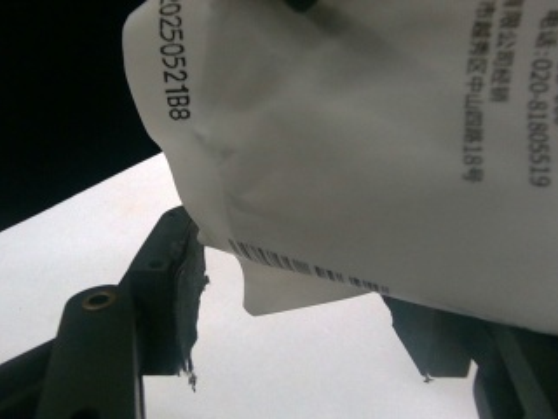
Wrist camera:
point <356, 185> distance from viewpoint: 2.4 in
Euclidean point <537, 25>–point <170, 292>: 3.1 in
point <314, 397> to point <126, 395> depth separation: 5.2 in
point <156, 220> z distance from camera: 13.4 in
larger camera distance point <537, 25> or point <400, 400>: point <400, 400>
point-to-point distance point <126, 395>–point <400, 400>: 6.4 in
